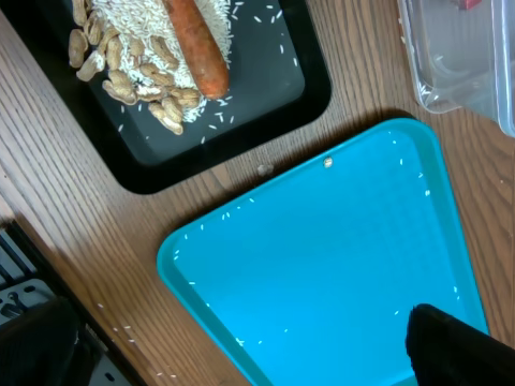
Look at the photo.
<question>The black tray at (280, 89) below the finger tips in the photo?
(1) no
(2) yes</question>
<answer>1</answer>
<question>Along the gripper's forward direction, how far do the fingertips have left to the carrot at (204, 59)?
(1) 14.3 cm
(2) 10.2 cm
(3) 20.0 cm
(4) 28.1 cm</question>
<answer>3</answer>
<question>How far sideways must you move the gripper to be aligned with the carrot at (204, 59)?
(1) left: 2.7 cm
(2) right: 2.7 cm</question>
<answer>1</answer>
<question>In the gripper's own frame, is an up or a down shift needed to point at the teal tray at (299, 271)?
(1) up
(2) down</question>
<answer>2</answer>
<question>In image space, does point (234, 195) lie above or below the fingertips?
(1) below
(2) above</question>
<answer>2</answer>
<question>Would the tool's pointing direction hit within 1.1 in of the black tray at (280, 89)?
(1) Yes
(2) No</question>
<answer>2</answer>
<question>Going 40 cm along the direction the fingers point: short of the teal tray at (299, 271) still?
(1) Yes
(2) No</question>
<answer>2</answer>
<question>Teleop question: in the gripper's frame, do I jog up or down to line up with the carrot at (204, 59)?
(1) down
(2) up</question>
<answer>2</answer>
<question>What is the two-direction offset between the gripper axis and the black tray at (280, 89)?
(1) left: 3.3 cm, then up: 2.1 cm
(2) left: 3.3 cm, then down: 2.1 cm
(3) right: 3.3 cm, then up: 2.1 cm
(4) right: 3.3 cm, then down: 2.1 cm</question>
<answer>3</answer>
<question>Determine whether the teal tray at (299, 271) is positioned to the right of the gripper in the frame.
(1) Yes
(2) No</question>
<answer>1</answer>
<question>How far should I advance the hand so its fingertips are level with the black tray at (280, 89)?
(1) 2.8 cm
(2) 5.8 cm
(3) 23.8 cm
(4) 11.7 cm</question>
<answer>3</answer>
